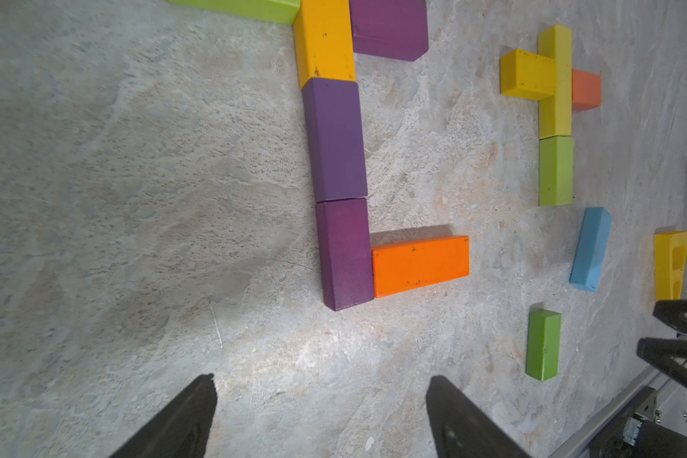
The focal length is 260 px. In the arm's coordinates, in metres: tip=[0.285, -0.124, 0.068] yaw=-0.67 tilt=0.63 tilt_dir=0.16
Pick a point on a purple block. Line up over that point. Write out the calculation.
Purple block: at (347, 282)
Where the gripper would land: (279, 332)
Error right in the image ≈ 0.036 m
Error up in the image ≈ 0.025 m
Image right, in the arm's axes = (cos(yaw), sin(yaw)) = (cos(-0.67), sin(-0.67)) = (0.784, -0.621)
Image up, in the arm's axes = (-sin(yaw), cos(yaw)) = (0.621, 0.784)
Move = error right × image right + error up × image up = 0.036 × (0.784, -0.621) + 0.025 × (0.621, 0.784) = (0.044, -0.003) m
New position = tip + move = (0.285, -0.124) + (0.044, -0.003) = (0.329, -0.127) m
Distance to move = √(0.044² + (-0.003)²) = 0.044 m
Already lined up (within 0.02 m)? 0.044 ≥ 0.02, so no
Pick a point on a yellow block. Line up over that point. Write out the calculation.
Yellow block: at (322, 24)
Where the gripper would land: (279, 332)
Error right in the image ≈ 0.017 m
Error up in the image ≈ 0.151 m
Image right, in the arm's axes = (cos(yaw), sin(yaw)) = (cos(-0.67), sin(-0.67)) = (0.784, -0.621)
Image up, in the arm's axes = (-sin(yaw), cos(yaw)) = (0.621, 0.784)
Move = error right × image right + error up × image up = 0.017 × (0.784, -0.621) + 0.151 × (0.621, 0.784) = (0.107, 0.108) m
New position = tip + move = (0.285, -0.124) + (0.107, 0.108) = (0.392, -0.016) m
Distance to move = √(0.107² + 0.108²) = 0.152 m
Already lined up (within 0.02 m)? 0.152 ≥ 0.02, so no
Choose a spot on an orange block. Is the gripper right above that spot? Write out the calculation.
Orange block: at (409, 265)
Where the gripper would land: (279, 332)
Error right in the image ≈ 0.081 m
Error up in the image ≈ 0.033 m
Image right, in the arm's axes = (cos(yaw), sin(yaw)) = (cos(-0.67), sin(-0.67)) = (0.784, -0.621)
Image up, in the arm's axes = (-sin(yaw), cos(yaw)) = (0.621, 0.784)
Move = error right × image right + error up × image up = 0.081 × (0.784, -0.621) + 0.033 × (0.621, 0.784) = (0.084, -0.024) m
New position = tip + move = (0.285, -0.124) + (0.084, -0.024) = (0.369, -0.148) m
Distance to move = √(0.084² + (-0.024)²) = 0.087 m
Lined up (within 0.02 m)? 0.087 ≥ 0.02, so no
